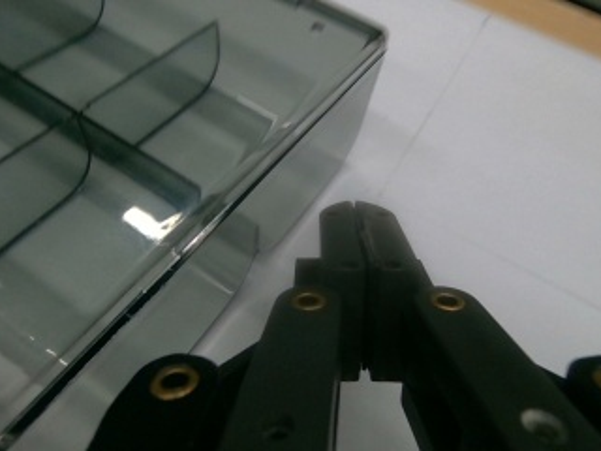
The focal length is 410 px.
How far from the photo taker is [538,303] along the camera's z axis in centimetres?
12.8

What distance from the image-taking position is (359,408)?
0.105 m

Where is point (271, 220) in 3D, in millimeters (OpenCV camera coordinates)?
(-9, -1, 124)

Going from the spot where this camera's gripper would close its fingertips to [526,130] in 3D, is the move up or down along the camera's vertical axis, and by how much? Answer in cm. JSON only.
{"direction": "up", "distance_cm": 4.8}

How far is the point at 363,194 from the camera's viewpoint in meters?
0.144

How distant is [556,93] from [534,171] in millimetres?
60

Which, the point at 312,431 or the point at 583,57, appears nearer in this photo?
the point at 312,431

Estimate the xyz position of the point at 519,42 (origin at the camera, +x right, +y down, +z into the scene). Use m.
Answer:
(0.116, -0.097, 0.209)

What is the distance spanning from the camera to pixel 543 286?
13.2 centimetres

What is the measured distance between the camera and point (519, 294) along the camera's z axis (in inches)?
5.08

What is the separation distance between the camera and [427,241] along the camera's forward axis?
136mm

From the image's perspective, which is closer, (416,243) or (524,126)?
(416,243)

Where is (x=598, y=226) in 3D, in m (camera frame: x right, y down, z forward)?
(0.113, 0.000, 0.148)

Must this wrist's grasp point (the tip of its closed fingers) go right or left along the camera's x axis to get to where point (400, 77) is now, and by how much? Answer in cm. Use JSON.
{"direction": "right", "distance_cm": 3.1}

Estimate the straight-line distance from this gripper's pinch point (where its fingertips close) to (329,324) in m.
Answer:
0.049

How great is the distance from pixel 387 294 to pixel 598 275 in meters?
0.106

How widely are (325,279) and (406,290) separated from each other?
0.015 m

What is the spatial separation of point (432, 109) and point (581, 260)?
8.2 cm

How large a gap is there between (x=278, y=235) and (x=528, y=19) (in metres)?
0.249

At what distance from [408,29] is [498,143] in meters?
0.081

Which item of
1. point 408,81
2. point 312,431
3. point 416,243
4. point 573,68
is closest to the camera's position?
point 312,431

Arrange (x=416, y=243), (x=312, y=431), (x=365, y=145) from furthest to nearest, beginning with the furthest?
(x=365, y=145) → (x=416, y=243) → (x=312, y=431)

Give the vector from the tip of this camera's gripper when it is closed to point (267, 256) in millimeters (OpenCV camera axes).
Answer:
(-24, 3, 12)

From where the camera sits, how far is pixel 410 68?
0.612 ft

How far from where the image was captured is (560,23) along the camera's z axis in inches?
10.29

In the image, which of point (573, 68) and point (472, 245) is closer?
point (472, 245)

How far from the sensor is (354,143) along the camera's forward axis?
0.515 ft
